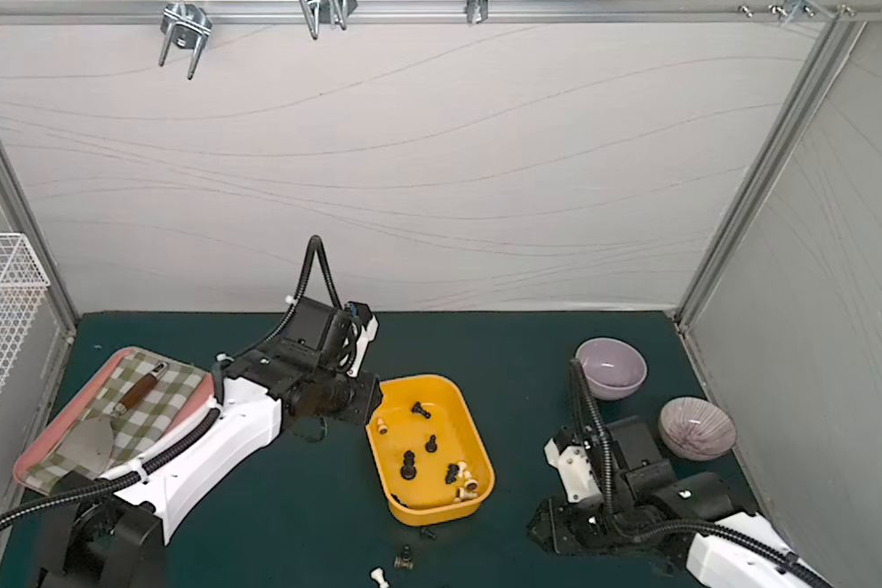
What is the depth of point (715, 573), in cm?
54.3
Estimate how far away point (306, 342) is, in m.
0.692
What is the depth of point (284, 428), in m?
0.651
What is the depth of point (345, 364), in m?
0.759
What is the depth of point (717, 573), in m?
0.541
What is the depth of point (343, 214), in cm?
110.8
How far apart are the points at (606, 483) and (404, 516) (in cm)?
35.1
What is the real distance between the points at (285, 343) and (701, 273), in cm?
86.9
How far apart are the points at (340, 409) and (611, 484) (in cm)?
31.5
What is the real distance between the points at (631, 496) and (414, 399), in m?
0.496
